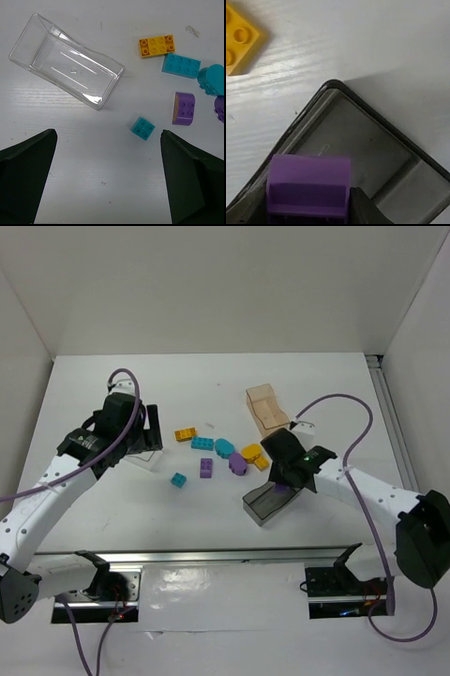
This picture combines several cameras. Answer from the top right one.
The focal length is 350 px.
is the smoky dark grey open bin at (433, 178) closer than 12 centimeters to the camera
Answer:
nope
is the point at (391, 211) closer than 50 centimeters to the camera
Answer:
yep
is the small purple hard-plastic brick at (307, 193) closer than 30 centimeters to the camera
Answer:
yep
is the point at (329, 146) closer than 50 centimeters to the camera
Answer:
yep
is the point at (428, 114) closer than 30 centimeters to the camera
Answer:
yep
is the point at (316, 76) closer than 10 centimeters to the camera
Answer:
nope
